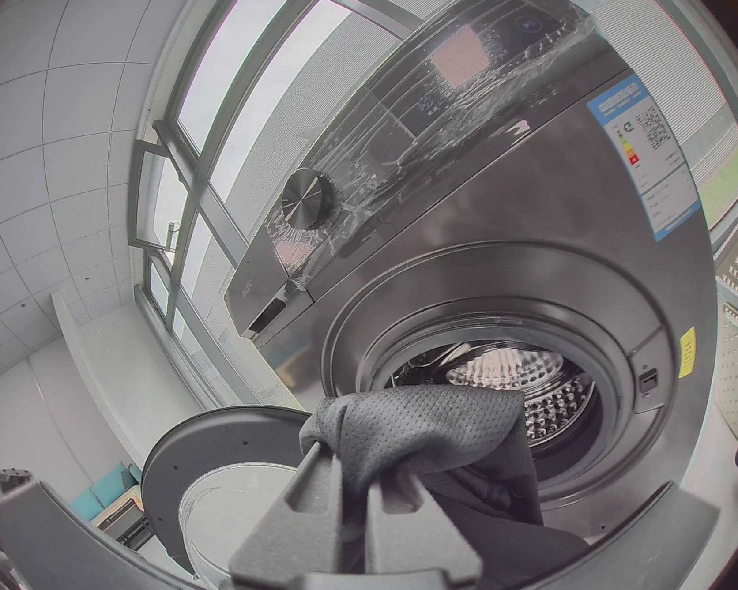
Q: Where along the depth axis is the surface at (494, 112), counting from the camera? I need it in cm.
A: 12.1 cm
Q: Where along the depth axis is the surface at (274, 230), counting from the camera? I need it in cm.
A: 25.3 cm
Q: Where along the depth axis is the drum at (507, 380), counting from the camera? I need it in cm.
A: 49.6 cm
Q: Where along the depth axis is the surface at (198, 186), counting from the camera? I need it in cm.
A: 133.3 cm
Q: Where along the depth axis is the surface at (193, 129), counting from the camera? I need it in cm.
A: 126.0 cm
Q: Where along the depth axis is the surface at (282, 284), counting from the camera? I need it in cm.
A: 26.4 cm
